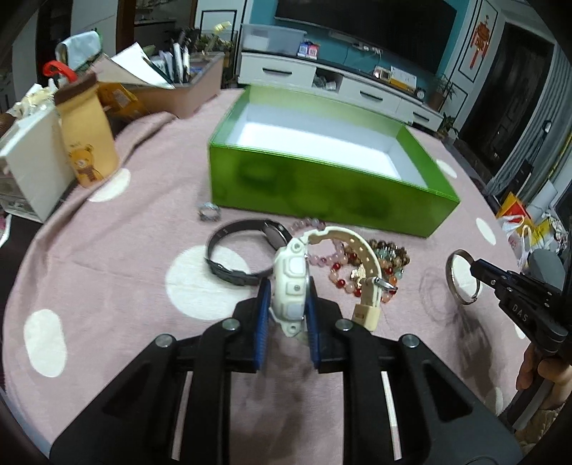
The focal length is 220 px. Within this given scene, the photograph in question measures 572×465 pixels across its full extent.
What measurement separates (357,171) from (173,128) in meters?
0.300

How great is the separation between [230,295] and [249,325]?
0.315 feet

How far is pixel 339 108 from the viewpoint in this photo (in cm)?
31.6

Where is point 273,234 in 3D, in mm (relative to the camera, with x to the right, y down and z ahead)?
(-11, 6, 187)

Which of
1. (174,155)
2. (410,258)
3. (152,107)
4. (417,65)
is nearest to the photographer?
(410,258)

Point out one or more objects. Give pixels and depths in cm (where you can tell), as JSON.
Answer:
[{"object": "empty green box", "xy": [322, 190], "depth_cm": 19.8}, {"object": "yellow bear carton", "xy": [89, 143]}, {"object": "white watch", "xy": [291, 268], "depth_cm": 9.5}, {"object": "white box", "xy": [32, 168]}, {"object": "black watch", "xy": [232, 275], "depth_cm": 16.0}, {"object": "small silver ring", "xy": [208, 211]}]

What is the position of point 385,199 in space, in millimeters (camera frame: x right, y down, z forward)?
(99, -27, 202)

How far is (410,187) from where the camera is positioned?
187 millimetres

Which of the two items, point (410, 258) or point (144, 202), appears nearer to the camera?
point (144, 202)

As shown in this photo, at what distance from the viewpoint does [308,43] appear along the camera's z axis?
1.334 metres

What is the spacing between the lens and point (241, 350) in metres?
0.064

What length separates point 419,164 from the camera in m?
0.281

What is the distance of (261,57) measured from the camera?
1.315 m

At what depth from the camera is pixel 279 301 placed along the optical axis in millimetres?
92

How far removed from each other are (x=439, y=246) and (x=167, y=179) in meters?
0.361

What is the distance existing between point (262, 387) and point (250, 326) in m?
0.091

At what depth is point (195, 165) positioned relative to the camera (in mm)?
253

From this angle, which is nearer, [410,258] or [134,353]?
[134,353]
